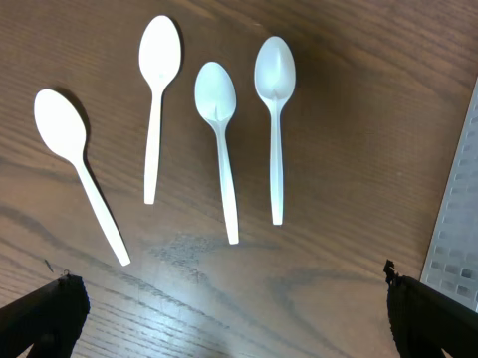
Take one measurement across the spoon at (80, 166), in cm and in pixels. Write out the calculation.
True size ≈ 17.1 cm
Edge pixels: (42, 89), (129, 263)
Apparent size = √((129 - 42)² + (263 - 89)²) = 195 px
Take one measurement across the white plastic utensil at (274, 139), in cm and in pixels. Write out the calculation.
True size ≈ 17.0 cm
Edge pixels: (274, 37), (274, 224)
Apparent size = 224 - 37 = 187 px
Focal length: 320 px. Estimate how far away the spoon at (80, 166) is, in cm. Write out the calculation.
Distance = focal length · true size / apparent size = 320 · 17.1 / 195 = 28.1 cm
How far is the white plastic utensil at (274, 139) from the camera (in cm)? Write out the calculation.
Distance = focal length · true size / apparent size = 320 · 17.0 / 187 = 29.1 cm
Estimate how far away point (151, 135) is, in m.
0.292
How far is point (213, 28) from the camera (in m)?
0.303
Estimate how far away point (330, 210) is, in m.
0.294
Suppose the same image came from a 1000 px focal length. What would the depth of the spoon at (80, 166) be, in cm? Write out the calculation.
Distance = focal length · true size / apparent size = 1000 · 17.1 / 195 = 87.7 cm
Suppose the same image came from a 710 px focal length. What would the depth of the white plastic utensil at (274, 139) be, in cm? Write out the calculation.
Distance = focal length · true size / apparent size = 710 · 17.0 / 187 = 64.5 cm
